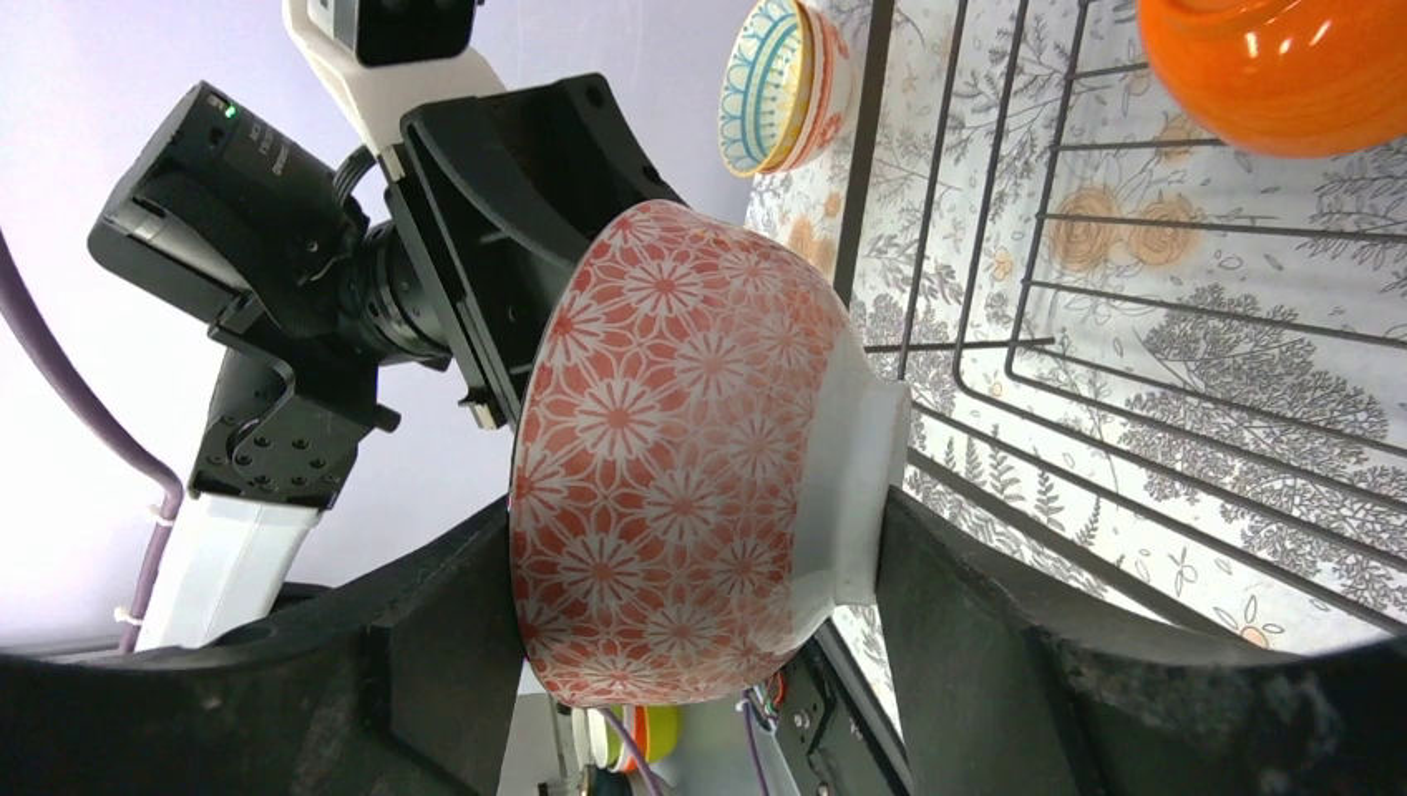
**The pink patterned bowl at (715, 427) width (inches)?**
I'd put it at 2.5 in.

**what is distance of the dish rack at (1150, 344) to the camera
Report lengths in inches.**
I'd say 12.0 in.

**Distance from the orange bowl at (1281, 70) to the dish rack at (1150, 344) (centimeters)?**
Looks like 12.7 cm.

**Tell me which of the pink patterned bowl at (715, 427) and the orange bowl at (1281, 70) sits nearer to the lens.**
the pink patterned bowl

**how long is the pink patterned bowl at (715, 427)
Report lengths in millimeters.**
About 90 mm, I think.

